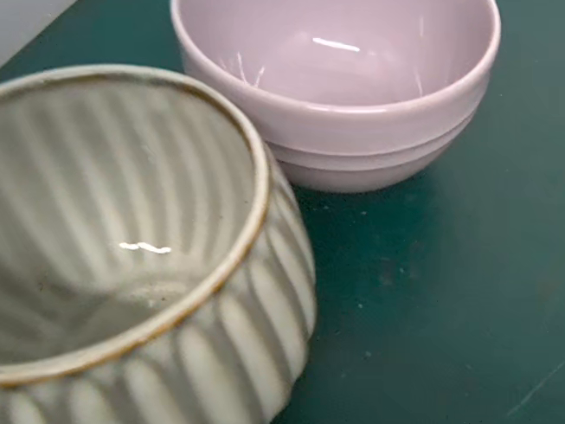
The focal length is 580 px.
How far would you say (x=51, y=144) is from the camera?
0.179m

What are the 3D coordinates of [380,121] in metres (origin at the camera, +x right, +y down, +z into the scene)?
(0.031, -0.026, 0.177)

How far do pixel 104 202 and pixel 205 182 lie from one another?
32 mm

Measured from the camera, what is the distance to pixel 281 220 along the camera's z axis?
14.0 centimetres

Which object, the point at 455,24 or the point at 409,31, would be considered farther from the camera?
the point at 409,31

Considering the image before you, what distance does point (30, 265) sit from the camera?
185 mm

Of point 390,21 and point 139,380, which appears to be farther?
point 390,21

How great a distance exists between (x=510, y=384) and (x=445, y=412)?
0.024 m

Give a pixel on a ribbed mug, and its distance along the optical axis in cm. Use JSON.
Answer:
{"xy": [75, 303], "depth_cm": 19.4}

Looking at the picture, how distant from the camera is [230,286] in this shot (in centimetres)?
12.6

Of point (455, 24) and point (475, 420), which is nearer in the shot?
point (475, 420)

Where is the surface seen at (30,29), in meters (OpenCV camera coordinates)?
(-0.129, -0.091, 0.368)

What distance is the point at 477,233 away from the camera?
0.216 metres

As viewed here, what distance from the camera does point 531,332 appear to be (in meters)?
0.187

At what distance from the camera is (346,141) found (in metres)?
0.183

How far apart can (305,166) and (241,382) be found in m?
0.082

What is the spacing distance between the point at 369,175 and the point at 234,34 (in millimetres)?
80

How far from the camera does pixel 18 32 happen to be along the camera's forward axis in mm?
362
